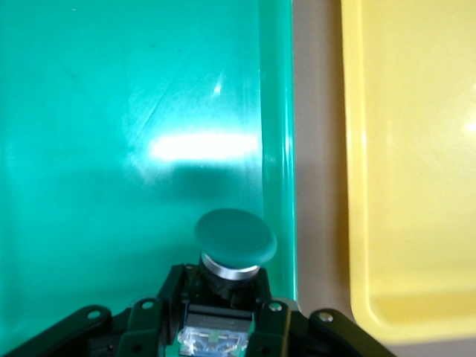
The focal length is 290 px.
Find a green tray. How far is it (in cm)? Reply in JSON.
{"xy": [111, 111], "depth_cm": 22.5}
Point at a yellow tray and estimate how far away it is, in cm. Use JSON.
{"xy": [416, 148], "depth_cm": 24.7}
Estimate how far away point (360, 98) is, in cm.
21.5
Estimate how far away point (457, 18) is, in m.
0.242
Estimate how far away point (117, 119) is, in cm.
22.6
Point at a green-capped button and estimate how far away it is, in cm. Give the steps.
Position in the image: (234, 242)
Edge pixels: (196, 238), (276, 238)
Span in pixels = 276 - 196 = 80 px
Real span ≈ 3.7 cm
Depth = focal length * real span / span in pixels = 290 * 3.7 / 80 = 13.4 cm
